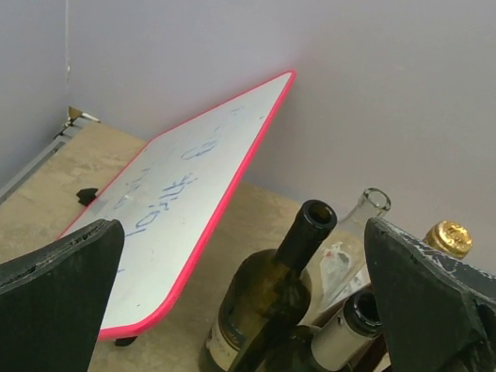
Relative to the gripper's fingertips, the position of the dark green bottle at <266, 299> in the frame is lower.
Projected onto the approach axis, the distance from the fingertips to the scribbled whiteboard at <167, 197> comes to 7 in.
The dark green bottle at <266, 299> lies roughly 9 in from the fingertips.
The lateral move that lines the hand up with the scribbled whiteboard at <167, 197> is 4 in to the left.
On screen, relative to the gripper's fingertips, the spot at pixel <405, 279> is lower.
